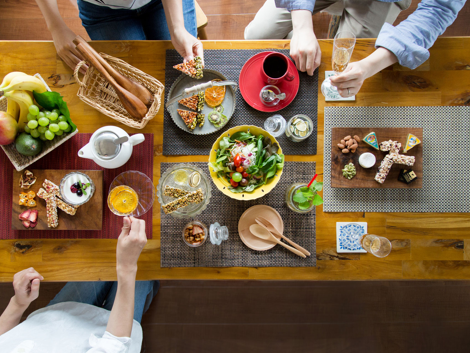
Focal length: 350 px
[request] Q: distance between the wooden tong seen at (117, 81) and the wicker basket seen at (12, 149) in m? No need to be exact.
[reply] about 0.34 m
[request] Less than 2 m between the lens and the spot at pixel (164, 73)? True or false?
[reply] true
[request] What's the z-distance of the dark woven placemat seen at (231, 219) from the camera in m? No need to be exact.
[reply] about 0.99 m
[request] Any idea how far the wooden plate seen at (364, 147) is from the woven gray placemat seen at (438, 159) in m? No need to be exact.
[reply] about 0.21 m
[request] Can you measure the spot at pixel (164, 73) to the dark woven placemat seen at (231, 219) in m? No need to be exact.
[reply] about 0.47 m
